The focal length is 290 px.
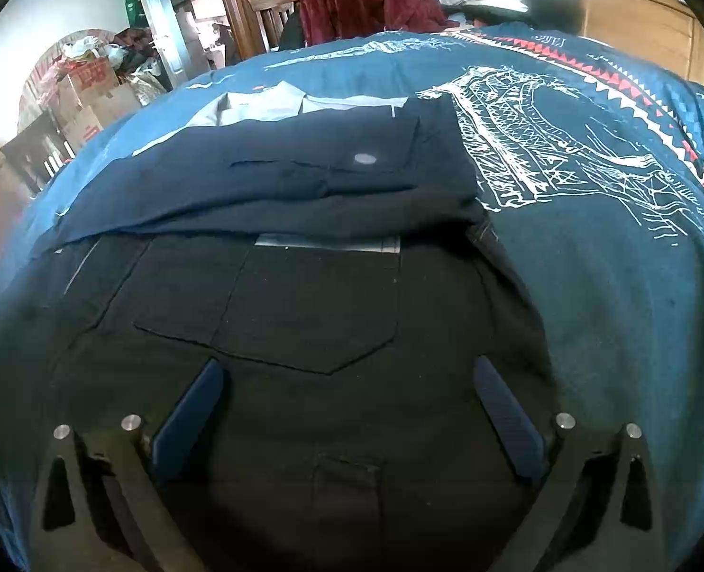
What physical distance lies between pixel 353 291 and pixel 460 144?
0.486 feet

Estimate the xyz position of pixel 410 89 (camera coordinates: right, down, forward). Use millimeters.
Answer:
(70, -231, 282)

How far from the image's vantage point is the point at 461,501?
6.6cm

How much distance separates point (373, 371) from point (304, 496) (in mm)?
50

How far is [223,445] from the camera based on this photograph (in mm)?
84

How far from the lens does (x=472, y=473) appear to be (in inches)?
2.82

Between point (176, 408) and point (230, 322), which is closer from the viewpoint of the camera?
point (176, 408)

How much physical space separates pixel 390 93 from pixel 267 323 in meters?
0.304

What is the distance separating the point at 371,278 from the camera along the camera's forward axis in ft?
0.410

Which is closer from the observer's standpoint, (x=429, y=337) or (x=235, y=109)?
(x=429, y=337)

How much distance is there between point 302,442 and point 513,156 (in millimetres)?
214

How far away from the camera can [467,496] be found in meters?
0.066

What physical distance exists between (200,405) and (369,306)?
0.074 metres

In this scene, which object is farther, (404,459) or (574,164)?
(574,164)

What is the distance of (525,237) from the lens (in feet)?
0.418

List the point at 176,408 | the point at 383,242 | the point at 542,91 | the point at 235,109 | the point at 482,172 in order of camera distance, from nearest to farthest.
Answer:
the point at 176,408, the point at 383,242, the point at 482,172, the point at 542,91, the point at 235,109

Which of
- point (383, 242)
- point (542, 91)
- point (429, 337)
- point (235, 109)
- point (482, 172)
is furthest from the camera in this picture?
point (235, 109)

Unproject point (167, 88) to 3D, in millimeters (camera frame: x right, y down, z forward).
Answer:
(-1324, -1421, 1413)

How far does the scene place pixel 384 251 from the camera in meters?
0.134

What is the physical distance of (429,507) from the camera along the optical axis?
0.067 m

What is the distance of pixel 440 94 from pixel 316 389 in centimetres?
32.0

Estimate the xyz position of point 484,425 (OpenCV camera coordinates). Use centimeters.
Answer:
(4.5, 4.7, 8.2)

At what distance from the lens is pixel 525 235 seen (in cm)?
12.8
